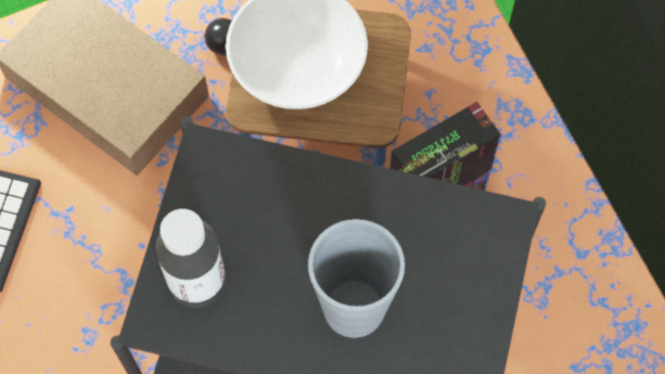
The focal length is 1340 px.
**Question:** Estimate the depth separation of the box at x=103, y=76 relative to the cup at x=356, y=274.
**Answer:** 1.4 feet

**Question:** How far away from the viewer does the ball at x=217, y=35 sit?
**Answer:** 4.9 feet

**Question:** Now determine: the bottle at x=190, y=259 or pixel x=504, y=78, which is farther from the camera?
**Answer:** Pixel x=504, y=78

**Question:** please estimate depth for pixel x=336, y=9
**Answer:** 4.7 feet

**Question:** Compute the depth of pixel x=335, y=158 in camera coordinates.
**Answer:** 3.6 feet

